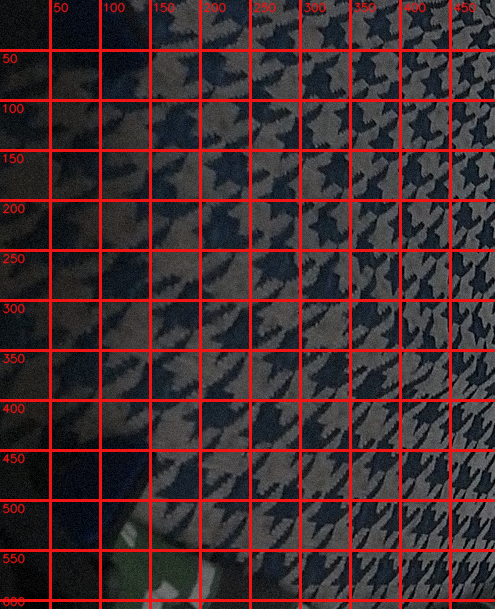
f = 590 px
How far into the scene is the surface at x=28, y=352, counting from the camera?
Approximately 13.7 centimetres.
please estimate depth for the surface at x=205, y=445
Somewhere near 17.2 centimetres.
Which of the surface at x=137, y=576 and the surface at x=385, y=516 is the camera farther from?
The surface at x=385, y=516 is further away.
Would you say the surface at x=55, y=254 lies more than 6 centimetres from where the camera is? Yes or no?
yes
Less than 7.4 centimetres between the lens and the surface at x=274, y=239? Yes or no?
no
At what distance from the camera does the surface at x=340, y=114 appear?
21.0 centimetres, roughly.
